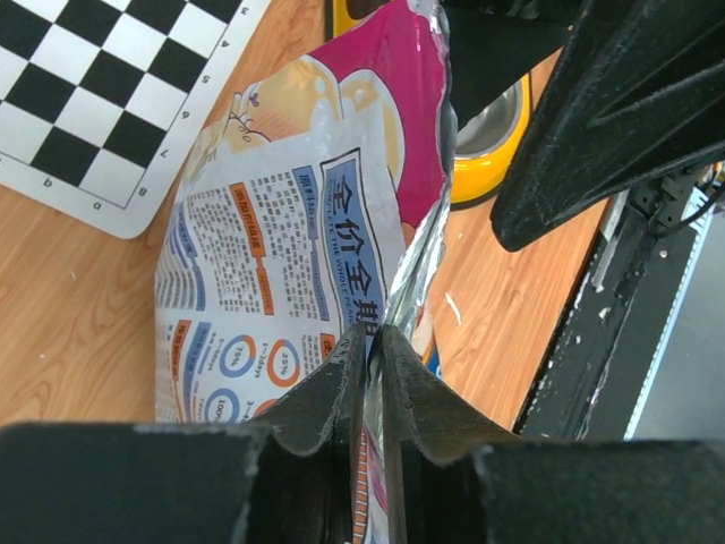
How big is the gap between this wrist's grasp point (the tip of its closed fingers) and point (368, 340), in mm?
4

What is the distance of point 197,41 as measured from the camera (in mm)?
421

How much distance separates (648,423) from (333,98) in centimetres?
52.3

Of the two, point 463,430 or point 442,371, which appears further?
point 442,371

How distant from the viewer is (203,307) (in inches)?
11.55

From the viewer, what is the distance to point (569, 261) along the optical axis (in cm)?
51.4

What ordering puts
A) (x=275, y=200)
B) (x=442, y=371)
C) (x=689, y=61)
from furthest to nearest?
(x=442, y=371) > (x=275, y=200) > (x=689, y=61)

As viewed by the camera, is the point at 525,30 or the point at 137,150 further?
the point at 137,150

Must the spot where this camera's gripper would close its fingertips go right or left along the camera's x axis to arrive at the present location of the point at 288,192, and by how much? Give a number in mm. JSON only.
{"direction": "left", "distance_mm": 36}

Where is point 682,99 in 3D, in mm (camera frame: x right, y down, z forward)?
(79, -42, 117)

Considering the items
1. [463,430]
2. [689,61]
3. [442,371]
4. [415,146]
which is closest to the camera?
[463,430]

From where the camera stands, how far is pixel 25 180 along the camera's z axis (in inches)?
14.78

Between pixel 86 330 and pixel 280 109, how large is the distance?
27.3 cm

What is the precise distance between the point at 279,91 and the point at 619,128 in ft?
0.447

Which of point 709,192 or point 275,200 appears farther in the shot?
point 709,192

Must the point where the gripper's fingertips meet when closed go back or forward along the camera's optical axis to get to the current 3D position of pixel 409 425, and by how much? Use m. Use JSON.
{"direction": "back", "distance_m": 0.073}

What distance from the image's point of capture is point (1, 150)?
37.3 cm

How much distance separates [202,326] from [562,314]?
1.245 ft

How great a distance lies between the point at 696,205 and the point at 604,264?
0.512 ft

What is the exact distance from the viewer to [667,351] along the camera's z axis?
538mm

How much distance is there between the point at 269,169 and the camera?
220 millimetres

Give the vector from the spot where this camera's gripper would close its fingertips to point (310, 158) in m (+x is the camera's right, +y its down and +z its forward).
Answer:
(-0.024, -0.065, 0.051)

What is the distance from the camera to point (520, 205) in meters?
0.119

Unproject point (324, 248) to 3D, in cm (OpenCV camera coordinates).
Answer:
(-1.6, -1.0, 20.6)

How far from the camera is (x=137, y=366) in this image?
38.8 cm

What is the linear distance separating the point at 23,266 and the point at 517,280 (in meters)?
0.428

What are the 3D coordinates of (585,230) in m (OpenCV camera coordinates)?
(0.242, -0.045, 0.523)
